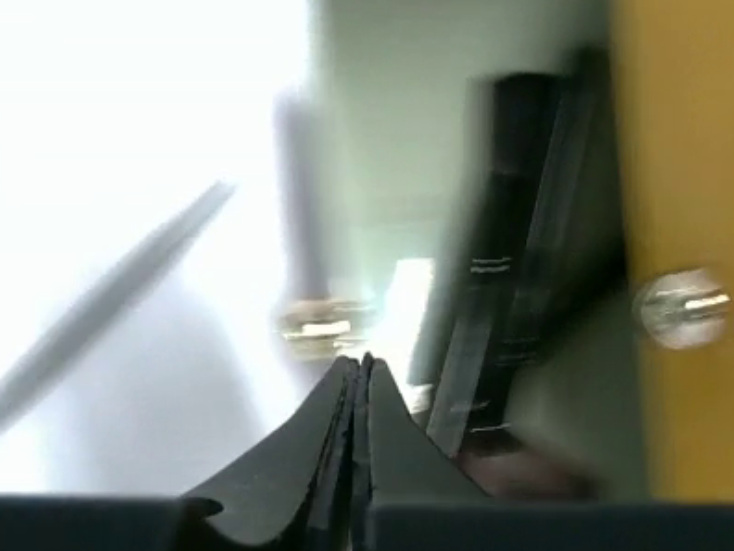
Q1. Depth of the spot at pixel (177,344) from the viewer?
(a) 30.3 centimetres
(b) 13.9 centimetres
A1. (a) 30.3 centimetres

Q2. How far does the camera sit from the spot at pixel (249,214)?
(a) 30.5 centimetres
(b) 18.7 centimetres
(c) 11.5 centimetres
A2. (a) 30.5 centimetres

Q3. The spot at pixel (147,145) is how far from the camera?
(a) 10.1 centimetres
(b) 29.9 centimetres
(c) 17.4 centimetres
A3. (b) 29.9 centimetres

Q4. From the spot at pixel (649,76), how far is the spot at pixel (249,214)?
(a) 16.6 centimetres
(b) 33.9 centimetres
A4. (a) 16.6 centimetres

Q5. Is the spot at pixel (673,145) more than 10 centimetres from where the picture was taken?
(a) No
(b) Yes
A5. (b) Yes

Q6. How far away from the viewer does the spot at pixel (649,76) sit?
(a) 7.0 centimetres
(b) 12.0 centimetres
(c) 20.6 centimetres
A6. (c) 20.6 centimetres

